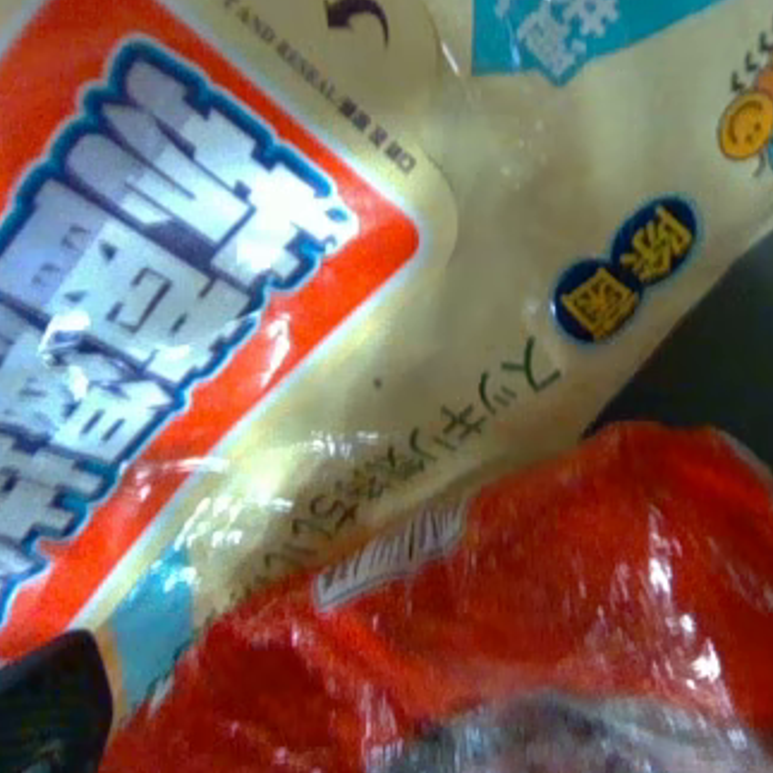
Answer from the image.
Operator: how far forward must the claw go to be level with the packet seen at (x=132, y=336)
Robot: approximately 1.0 cm
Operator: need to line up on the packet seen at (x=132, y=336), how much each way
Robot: left by 3.8 cm, up by 4.0 cm
